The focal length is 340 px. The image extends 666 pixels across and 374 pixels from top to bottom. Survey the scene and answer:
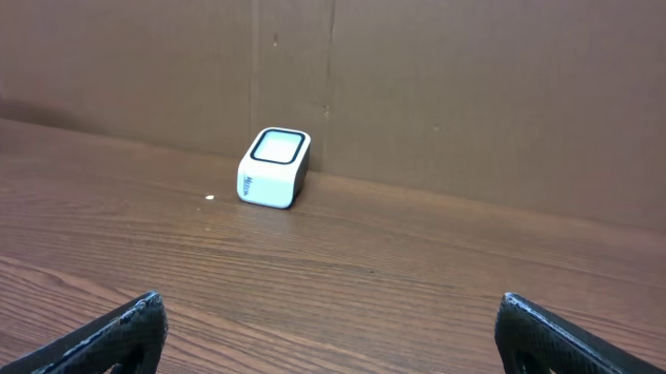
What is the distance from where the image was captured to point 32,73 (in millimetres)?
740

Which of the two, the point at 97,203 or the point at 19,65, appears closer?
the point at 97,203

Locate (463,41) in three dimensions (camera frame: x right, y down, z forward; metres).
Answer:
(0.201, -0.225, 0.527)

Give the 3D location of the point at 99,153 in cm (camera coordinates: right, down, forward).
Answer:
(-45.7, -6.6, 65.8)

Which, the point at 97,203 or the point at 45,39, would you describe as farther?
the point at 45,39

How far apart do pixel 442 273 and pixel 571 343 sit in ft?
1.201

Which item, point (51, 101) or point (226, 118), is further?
point (51, 101)

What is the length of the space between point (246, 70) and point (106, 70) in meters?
0.318

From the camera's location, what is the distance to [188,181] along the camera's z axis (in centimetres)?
57.7

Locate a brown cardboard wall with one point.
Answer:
(470,93)

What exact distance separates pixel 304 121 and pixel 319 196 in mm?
156

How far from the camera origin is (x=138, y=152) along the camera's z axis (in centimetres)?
67.6

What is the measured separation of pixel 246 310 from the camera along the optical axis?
1.095ft

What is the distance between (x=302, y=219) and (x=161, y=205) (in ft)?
0.684

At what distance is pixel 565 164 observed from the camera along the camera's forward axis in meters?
0.562

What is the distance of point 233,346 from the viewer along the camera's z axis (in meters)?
0.295

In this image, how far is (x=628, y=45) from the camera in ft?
1.583

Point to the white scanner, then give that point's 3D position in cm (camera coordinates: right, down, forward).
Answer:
[275, 168], at (-8.6, -2.8, 50.9)

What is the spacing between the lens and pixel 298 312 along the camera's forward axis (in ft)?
1.107
